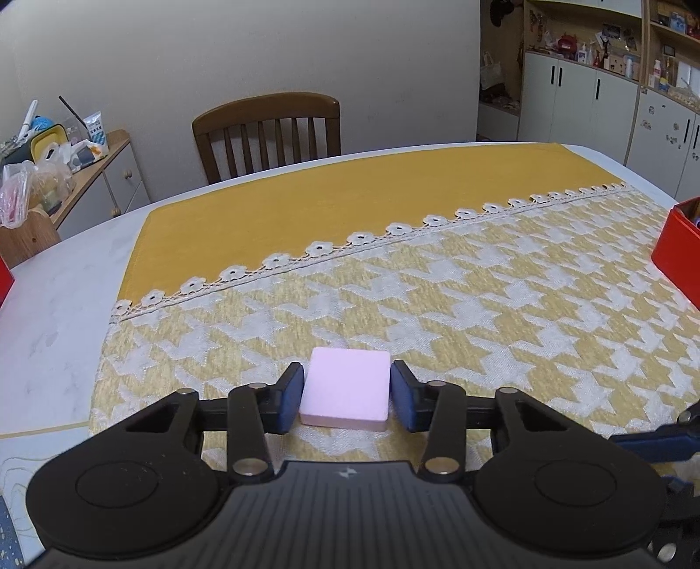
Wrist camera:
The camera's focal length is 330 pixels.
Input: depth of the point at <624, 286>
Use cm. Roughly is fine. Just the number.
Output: 20
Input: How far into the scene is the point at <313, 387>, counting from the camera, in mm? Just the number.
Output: 150
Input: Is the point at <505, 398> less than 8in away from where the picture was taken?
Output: Yes.
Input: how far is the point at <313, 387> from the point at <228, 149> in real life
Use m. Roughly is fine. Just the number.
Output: 0.96
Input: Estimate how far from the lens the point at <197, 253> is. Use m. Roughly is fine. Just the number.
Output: 0.27
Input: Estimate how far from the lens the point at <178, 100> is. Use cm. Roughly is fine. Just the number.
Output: 76
